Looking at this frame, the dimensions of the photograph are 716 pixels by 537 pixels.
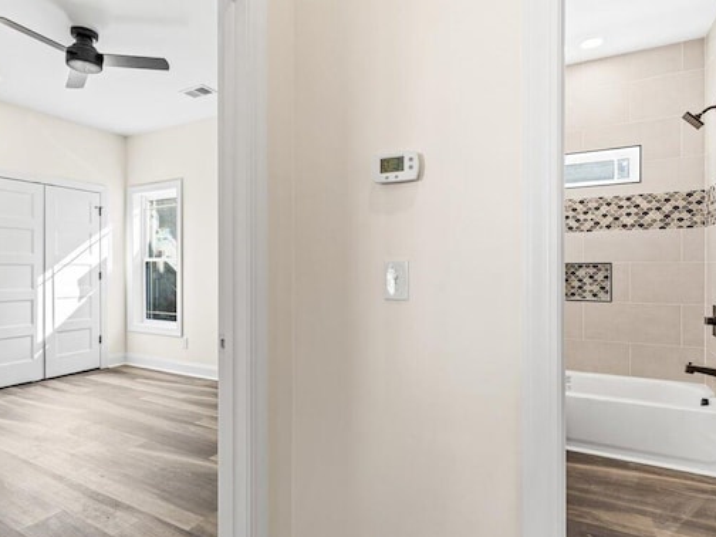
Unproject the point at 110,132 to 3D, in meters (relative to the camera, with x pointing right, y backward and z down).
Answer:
(-2.92, -5.33, -1.60)

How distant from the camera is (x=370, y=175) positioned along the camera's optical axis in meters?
1.57

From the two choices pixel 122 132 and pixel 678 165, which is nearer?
pixel 678 165

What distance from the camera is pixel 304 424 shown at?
1686 millimetres

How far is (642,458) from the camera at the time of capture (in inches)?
115

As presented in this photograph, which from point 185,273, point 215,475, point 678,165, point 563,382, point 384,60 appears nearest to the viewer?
point 563,382

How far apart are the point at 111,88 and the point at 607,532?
467 cm

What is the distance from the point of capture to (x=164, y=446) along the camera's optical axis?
9.81ft

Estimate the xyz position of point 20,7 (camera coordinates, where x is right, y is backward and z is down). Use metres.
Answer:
(-2.07, -2.74, -1.60)

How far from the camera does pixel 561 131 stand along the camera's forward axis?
1.31 m

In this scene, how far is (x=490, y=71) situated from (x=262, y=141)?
73 centimetres

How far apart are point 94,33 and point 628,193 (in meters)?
3.98

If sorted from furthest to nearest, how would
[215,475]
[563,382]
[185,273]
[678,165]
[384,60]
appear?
1. [185,273]
2. [678,165]
3. [215,475]
4. [384,60]
5. [563,382]

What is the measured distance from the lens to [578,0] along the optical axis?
300 cm

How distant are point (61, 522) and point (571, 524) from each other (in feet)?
7.66

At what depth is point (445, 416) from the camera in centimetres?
146

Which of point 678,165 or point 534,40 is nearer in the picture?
point 534,40

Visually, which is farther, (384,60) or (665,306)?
(665,306)

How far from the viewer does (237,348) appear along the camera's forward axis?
1.49 m

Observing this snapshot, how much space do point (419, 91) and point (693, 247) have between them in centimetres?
297

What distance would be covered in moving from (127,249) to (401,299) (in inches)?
197

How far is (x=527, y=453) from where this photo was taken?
1.33 metres

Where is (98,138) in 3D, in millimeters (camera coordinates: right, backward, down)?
(-2995, -5216, -1498)
